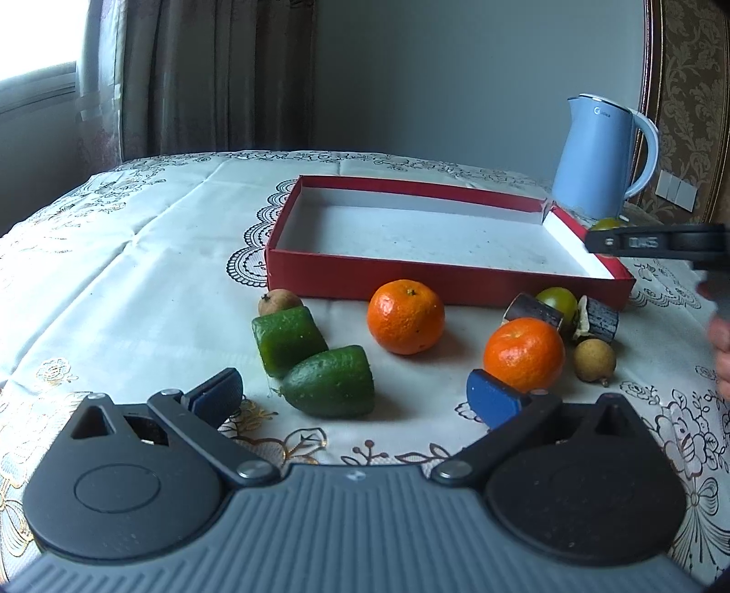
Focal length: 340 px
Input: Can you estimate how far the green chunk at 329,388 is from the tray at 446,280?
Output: Roughly 11.7 centimetres.
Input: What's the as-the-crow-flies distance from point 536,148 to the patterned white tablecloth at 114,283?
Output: Roughly 131.1 centimetres.
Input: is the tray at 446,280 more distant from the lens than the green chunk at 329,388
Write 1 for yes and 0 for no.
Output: 1
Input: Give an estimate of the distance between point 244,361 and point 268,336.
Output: Roughly 3.4 centimetres.
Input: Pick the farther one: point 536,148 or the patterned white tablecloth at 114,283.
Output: Point 536,148.
